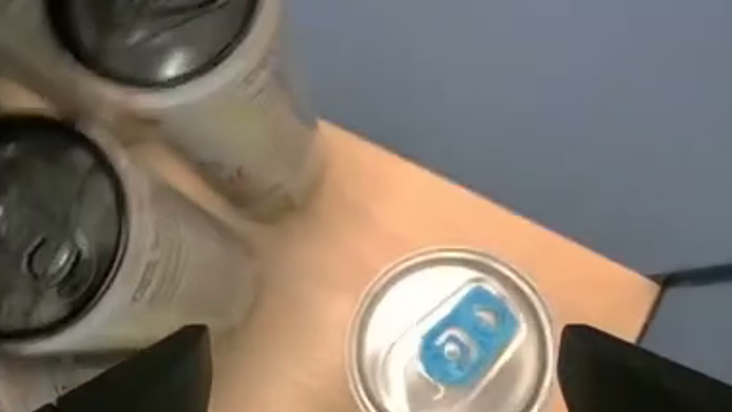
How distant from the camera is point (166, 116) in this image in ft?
0.494

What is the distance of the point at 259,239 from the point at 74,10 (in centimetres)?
19.6

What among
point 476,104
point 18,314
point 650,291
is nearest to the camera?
point 18,314

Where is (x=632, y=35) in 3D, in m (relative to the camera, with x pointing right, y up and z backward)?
(0.166, 0.106, -0.408)

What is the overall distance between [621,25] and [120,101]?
35.4 centimetres

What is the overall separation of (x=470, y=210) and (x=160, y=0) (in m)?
0.199

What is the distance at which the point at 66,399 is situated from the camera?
73 mm

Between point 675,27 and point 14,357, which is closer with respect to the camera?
point 14,357

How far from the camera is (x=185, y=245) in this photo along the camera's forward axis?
7.02 inches

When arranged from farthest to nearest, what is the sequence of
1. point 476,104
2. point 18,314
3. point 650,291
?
point 476,104, point 650,291, point 18,314

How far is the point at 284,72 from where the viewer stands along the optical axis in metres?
0.186

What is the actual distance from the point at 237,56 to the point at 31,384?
0.302ft

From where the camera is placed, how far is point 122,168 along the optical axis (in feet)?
0.462

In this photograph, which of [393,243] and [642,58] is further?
[642,58]

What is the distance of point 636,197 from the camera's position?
38.6 centimetres

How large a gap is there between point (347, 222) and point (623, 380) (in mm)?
245

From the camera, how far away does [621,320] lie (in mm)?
292

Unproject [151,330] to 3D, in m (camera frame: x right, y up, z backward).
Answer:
(-0.061, -0.035, -0.173)

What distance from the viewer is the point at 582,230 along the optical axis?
0.378 m

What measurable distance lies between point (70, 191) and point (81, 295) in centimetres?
2.3

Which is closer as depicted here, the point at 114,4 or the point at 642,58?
the point at 114,4

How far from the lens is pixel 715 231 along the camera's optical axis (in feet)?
1.248

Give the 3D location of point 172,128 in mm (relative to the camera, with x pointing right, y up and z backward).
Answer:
(-50, 20, -159)
